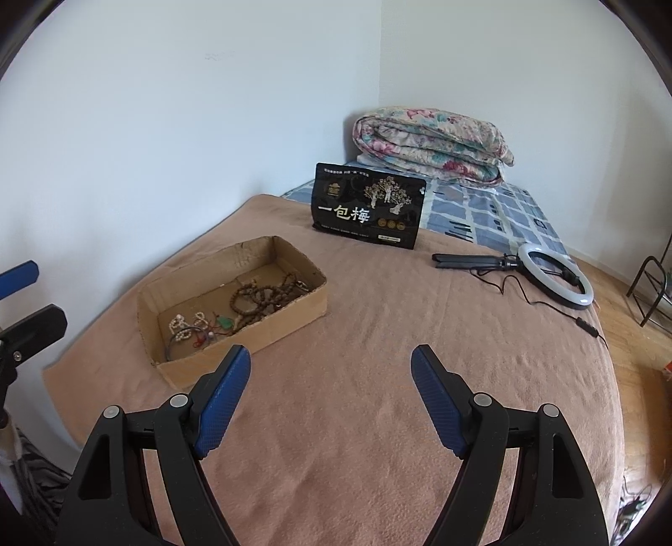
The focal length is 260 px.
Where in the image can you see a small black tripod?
(555, 277)

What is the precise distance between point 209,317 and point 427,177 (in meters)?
1.056

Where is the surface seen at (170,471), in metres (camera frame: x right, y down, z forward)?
(-0.041, 0.049, 0.043)

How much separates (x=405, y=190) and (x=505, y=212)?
0.611 metres

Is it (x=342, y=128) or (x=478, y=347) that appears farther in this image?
(x=342, y=128)

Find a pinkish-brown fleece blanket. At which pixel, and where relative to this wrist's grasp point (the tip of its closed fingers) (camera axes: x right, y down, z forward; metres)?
(357,378), offset (0.031, 0.085, 0.170)

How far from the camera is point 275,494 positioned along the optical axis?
0.187 m

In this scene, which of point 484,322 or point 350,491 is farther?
point 484,322

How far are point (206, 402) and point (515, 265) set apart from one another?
61.8cm

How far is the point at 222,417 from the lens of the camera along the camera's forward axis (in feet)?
0.260

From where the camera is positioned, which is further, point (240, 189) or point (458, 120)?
point (458, 120)

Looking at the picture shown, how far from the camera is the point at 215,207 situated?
593mm

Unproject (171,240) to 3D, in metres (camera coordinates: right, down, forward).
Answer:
(-0.360, -0.088, 0.502)

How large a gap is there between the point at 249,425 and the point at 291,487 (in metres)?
0.086

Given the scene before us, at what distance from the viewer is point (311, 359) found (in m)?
0.322

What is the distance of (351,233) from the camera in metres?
0.554

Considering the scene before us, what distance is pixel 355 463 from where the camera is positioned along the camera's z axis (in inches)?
8.51

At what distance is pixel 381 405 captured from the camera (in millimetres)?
271

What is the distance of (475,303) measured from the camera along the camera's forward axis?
40.5 centimetres
